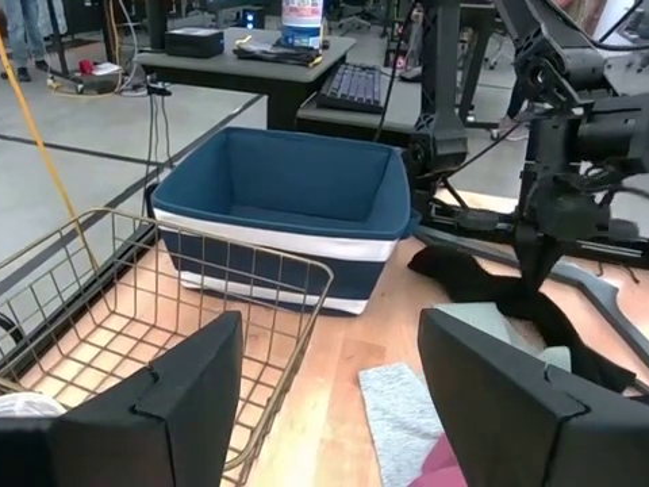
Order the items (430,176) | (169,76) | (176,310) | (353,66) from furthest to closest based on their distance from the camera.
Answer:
(353,66) → (169,76) → (430,176) → (176,310)

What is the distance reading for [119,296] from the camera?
1.726ft

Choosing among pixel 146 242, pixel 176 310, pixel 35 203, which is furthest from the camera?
pixel 35 203

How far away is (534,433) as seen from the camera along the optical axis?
6.6 cm

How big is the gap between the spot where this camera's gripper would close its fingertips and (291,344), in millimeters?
397

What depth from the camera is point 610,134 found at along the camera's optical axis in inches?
17.86

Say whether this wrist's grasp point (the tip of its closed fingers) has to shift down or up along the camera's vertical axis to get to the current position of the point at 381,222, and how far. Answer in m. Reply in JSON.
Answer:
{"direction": "up", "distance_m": 0.049}

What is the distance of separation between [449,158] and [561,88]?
20.4cm

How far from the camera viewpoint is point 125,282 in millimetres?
552

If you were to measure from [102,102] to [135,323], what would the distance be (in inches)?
168.69

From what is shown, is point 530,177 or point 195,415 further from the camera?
point 530,177

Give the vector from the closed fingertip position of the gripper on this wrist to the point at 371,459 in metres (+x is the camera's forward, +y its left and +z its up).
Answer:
(0.278, -0.040, -0.170)

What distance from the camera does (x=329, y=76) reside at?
117.1cm

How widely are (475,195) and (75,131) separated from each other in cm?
345.6

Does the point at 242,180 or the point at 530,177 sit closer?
the point at 530,177

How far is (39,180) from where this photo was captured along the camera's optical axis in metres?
2.564

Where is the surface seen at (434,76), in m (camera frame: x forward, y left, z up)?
(0.640, -0.155, 0.238)

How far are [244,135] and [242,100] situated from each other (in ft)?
11.415

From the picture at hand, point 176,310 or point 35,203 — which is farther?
point 35,203

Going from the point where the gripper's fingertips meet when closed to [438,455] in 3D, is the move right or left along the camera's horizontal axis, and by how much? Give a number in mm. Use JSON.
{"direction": "right", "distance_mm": 95}

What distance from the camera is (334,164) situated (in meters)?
0.694

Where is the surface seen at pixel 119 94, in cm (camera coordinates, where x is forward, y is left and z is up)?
(427.2, 207.8, 151.6)

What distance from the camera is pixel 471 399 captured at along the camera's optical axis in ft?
0.273

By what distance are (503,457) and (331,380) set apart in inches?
15.70

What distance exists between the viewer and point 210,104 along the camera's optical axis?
3830 millimetres

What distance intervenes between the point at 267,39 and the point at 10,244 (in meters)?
1.672

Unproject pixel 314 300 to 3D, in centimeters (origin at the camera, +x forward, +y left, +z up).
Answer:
(52.7, 1.3, -6.9)
